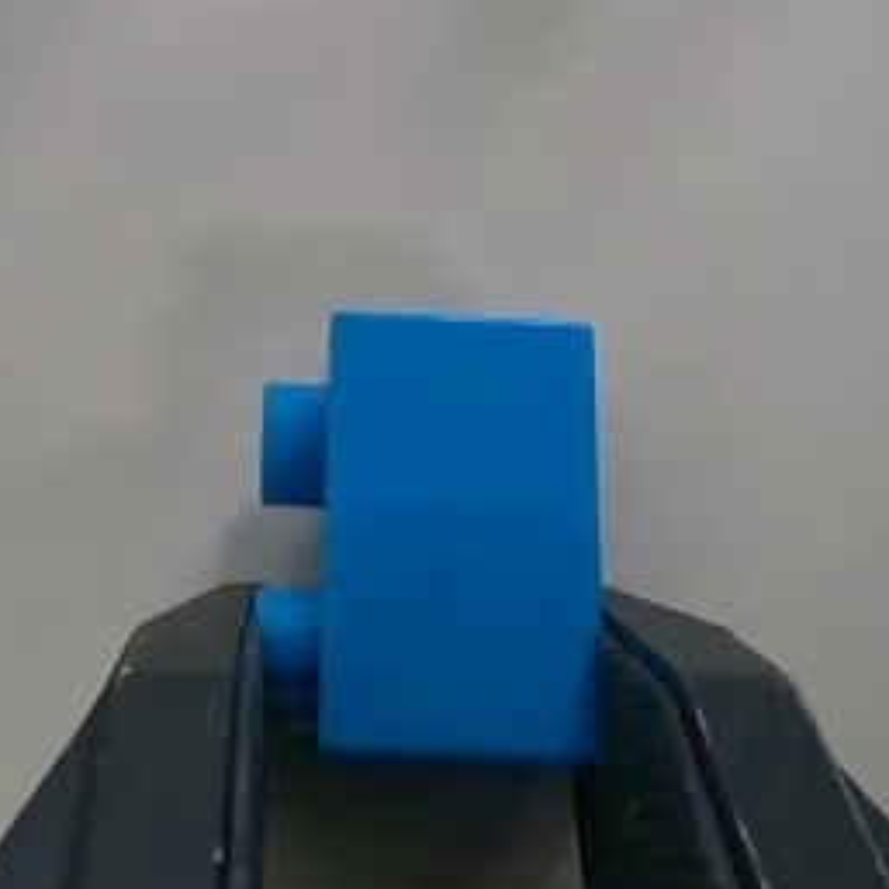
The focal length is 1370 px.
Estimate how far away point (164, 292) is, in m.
0.12
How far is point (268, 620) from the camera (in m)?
0.09
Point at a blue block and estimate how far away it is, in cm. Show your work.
Position in the image: (458, 534)
Opposite edges: (425, 759), (435, 317)
Size in the image = √((435 - 425)² + (759 - 317)²) = 442 px
Physical size ≈ 2.9 cm
Depth = focal length × physical size / size in the image = 1370 × 2.9 / 442 = 9.0 cm
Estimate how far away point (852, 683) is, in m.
0.11
